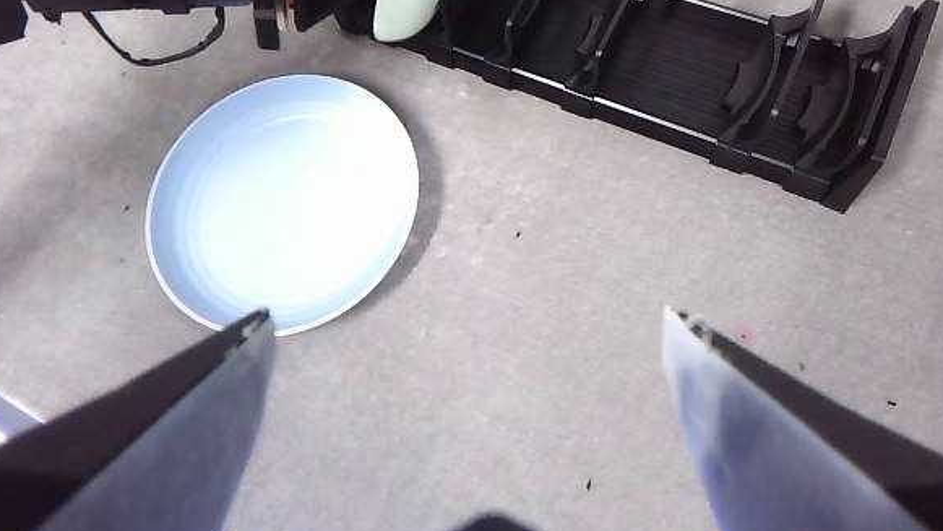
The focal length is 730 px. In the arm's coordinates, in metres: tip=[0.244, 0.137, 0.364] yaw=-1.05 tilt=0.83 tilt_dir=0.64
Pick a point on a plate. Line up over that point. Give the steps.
Plate: at (281, 207)
Spot straight below the gripper: (548, 482)
Error right in the picture ≈ -0.191 m
Error up in the picture ≈ 0.187 m
Picture right, in the arm's axes = (cos(yaw), sin(yaw)) = (cos(-1.05), sin(-1.05)) = (0.498, -0.867)
Picture up, in the arm's axes = (-sin(yaw), cos(yaw)) = (0.867, 0.498)
Move = error right * picture right + error up * picture up = -0.191 * (0.498, -0.867) + 0.187 * (0.867, 0.498) = (0.067, 0.259) m
Target = tip + move = (0.244, 0.137) + (0.067, 0.259) = (0.311, 0.396) m
Length of the move = sqrt(0.067^2 + 0.259^2) = 0.268 m
Lined up already (within 0.02 m)? 0.268 >= 0.02, so no
